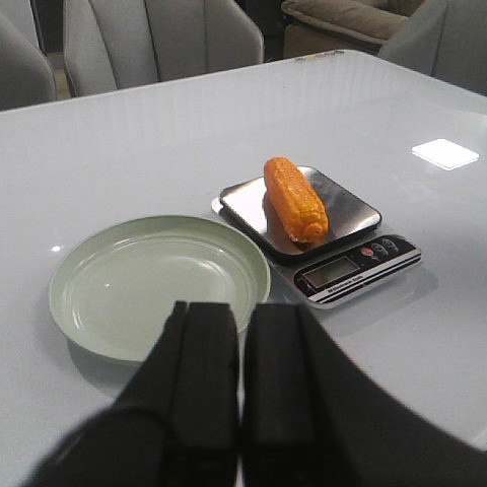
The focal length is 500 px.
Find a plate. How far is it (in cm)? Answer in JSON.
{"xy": [115, 289], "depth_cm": 46.8}
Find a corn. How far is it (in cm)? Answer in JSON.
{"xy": [297, 203], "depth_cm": 47.4}
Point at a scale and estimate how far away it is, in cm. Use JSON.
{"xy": [354, 259], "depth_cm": 49.0}
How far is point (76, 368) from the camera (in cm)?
40.2
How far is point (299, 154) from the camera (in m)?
0.722
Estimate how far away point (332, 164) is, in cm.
69.8
